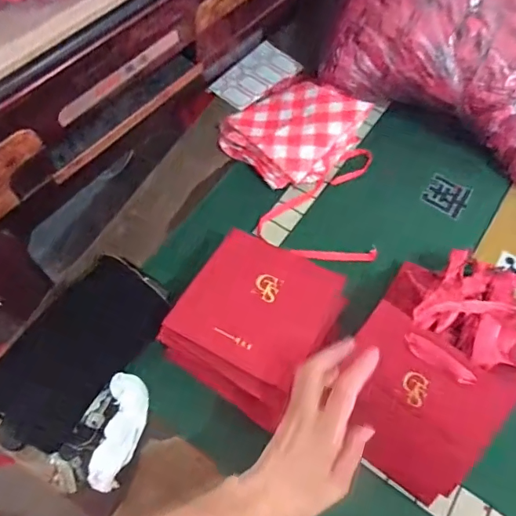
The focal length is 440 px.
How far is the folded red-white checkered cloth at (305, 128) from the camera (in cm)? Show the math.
Edges: (245, 163), (367, 102)
Actual size: about 18.6 cm
Size in pixels = sqrt((367 - 245)^2 + (163 - 102)^2) = 136 px
Depth = focal length * actual size / size in pixels = 440 * 18.6 / 136 = 60.2 cm
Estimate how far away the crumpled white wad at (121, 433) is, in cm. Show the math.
Edges: (135, 375), (104, 493)
Actual size: about 12.2 cm
Size in pixels = sqrt((135 - 104)^2 + (493 - 375)^2) = 122 px
Depth = focal length * actual size / size in pixels = 440 * 12.2 / 122 = 44.0 cm
